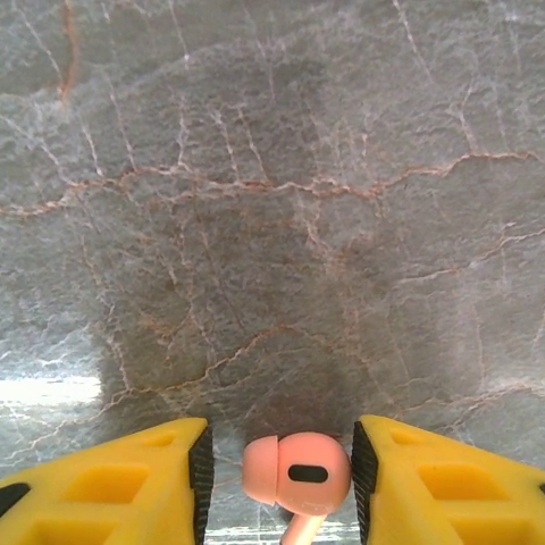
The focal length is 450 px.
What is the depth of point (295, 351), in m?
0.089
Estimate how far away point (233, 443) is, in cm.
9.4
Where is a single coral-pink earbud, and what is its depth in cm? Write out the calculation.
Position in the image: (295, 471)
Opposite edges: (243, 488), (348, 488)
Span in pixels = 348 − 243 = 105 px
Physical span ≈ 2.1 cm
Distance from the camera = focal length × physical span / span in pixels = 450 × 2.1 / 105 = 9.0 cm
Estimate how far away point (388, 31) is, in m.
0.073
